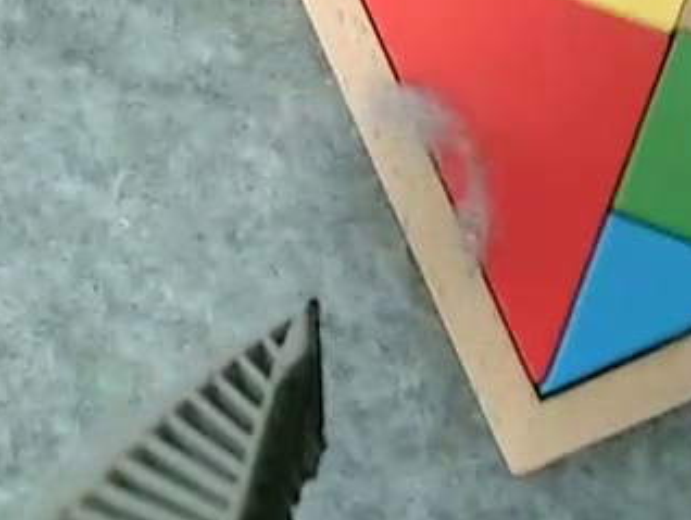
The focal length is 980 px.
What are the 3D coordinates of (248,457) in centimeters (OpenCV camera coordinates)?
(-1.0, 2.0, 10.2)

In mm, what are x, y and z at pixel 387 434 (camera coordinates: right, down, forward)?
(8, 32, 184)

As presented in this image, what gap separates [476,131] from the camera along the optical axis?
0.175 m

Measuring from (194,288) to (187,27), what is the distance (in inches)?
1.99

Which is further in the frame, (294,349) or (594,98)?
(594,98)

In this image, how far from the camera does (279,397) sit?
111mm

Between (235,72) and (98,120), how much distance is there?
2.8 cm

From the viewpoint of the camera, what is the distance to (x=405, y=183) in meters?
0.178

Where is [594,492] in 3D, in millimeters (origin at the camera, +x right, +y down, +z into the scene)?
(46, 43, 180)

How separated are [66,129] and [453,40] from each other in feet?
0.251

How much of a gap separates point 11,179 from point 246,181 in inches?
1.76

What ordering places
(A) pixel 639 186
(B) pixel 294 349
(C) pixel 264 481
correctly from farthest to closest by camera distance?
(A) pixel 639 186 > (B) pixel 294 349 > (C) pixel 264 481

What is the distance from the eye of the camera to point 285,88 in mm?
190

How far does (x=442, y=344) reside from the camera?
184mm

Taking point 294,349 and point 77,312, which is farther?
point 77,312

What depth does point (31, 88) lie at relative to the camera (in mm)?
195

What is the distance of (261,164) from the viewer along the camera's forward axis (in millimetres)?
189

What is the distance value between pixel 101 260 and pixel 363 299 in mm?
50

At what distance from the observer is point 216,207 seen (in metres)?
0.190

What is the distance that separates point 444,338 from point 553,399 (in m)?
0.023

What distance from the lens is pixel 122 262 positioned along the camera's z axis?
0.191 meters

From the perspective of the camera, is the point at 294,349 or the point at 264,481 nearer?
the point at 264,481

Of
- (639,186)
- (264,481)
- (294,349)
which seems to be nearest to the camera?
(264,481)
